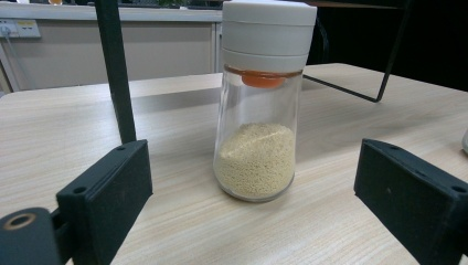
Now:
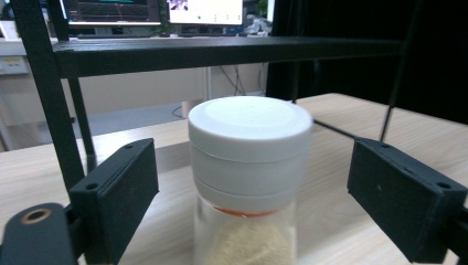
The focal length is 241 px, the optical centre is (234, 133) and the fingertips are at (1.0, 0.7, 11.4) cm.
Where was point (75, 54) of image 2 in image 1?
out of view
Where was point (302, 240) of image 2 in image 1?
[302, 153]
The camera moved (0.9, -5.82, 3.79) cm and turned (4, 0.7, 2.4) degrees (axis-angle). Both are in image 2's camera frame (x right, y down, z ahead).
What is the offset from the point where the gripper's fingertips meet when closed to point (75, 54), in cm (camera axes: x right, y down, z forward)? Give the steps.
In image 1: out of view, so can't triangulate
Estimated depth ≈ 15.2 cm
Right of the camera = (x - centre x) · depth / focal length = (75 - 234) · 15.2 / 241 = -10.0 cm
Down from the camera = (y - centre y) · depth / focal length = (54 - 133) · 15.2 / 241 = -5.0 cm
Offset = (right, down, depth) - fingertips = (-10.0, -5.0, 15.2) - (1.0, 0.7, 11.4) = (-11.0, -5.7, 3.8) cm
Would the fingertips close on that exact spot? no
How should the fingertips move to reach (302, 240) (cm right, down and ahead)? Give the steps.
In image 1: (302, 153)
Lens distortion: small
With the camera's turn undone = (302, 153) rotated by (-4, -0.7, -2.4) degrees = (300, 167)
Disparity in y = 167 - 240 = -73 px
Pixels from centre = 167 - 133 = 34 px
Depth = (focal length · move down - pixels from centre · move ahead) / disparity = (241 · (-5.82) - 34 · 3.79) / (-73) = (-1402.62 - 128.86) / (-73) = -1531.48 / (-73) = 21.0 cm
Right of the camera ≈ 6.1 cm
Down from the camera ≈ 9.4 cm
Offset = (right, down, depth) - fingertips = (6.1, 9.4, 21.0) - (1.0, 0.7, 11.4) = (5.1, 8.7, 9.6) cm
Would the fingertips close on that exact spot? no
